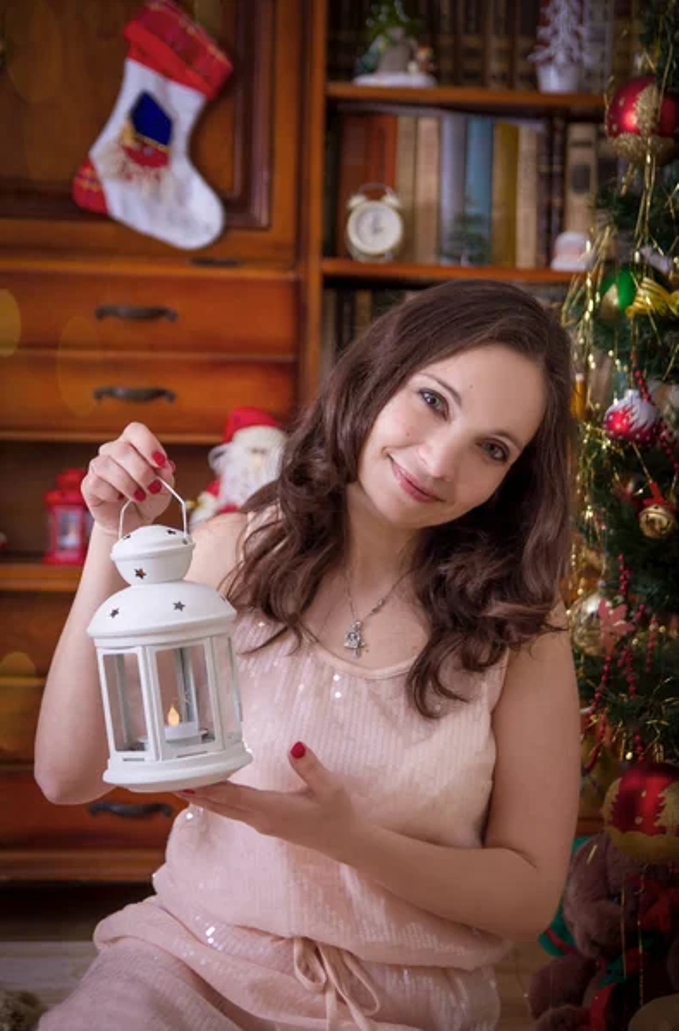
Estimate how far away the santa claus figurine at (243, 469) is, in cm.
254.1
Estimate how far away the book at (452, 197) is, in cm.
274.0
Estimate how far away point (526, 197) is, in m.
2.760
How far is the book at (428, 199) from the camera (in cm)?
273.6
